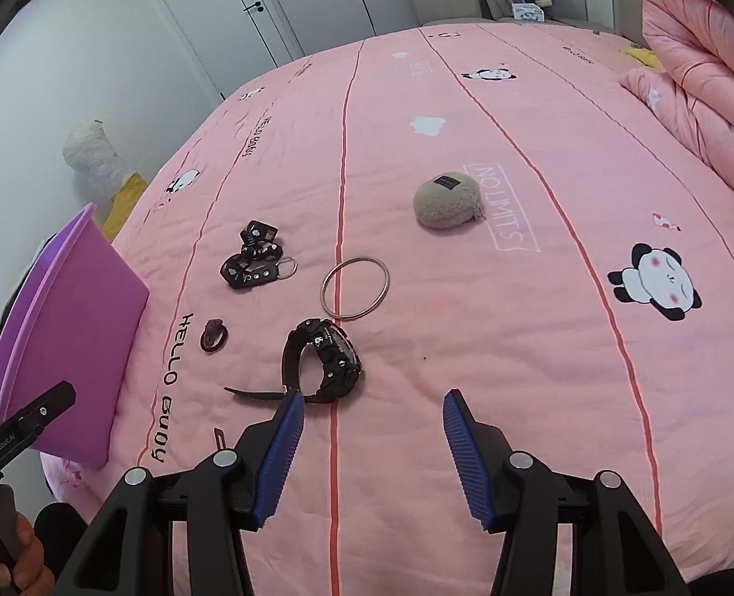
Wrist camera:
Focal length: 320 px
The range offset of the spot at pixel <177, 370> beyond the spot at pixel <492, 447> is 0.247 metres.
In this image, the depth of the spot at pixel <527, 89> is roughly 0.478 metres.
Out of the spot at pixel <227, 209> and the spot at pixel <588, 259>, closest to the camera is the spot at pixel <588, 259>.
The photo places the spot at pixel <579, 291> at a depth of 0.238 metres.
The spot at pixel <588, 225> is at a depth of 0.272 metres.
